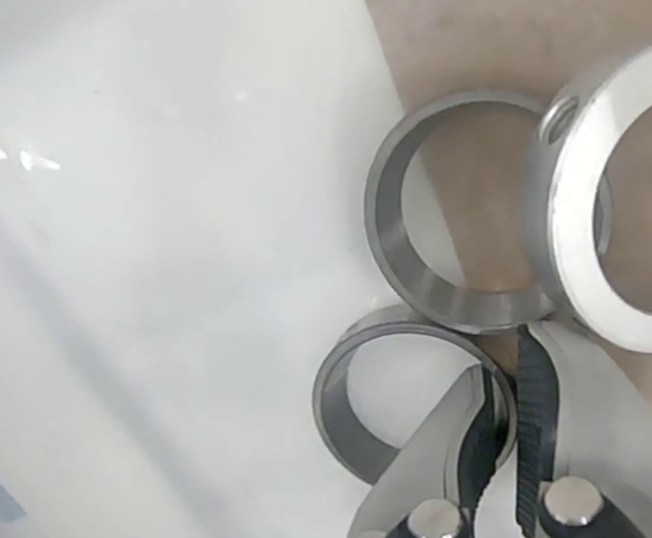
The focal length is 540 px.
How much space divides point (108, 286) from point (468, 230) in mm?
84

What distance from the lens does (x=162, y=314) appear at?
148mm

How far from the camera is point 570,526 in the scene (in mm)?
68

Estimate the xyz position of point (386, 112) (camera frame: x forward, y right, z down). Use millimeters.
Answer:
(120, 14, -32)

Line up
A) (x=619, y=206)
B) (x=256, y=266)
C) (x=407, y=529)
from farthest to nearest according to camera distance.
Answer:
(x=256, y=266) > (x=619, y=206) > (x=407, y=529)

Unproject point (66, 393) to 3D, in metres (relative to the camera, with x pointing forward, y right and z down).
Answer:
(0.158, -0.059, 0.032)

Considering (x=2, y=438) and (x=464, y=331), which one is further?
(x=2, y=438)

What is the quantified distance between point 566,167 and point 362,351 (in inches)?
2.93

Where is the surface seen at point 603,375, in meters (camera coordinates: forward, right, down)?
(0.092, 0.053, 0.020)

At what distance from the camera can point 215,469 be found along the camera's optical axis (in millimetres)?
158

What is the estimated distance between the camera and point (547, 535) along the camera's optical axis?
2.77 inches

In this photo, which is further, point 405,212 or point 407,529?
point 405,212

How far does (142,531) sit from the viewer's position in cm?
16.8

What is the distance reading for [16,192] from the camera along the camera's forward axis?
0.147 meters

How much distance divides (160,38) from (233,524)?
0.122 m

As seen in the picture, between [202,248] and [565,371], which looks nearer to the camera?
[565,371]

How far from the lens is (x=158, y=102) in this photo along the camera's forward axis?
0.133m

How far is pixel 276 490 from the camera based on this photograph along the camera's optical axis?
0.156m

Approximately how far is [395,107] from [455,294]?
1.67 inches

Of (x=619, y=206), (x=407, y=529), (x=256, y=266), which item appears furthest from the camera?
(x=256, y=266)

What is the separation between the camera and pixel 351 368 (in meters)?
0.141

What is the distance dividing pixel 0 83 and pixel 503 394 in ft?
0.389
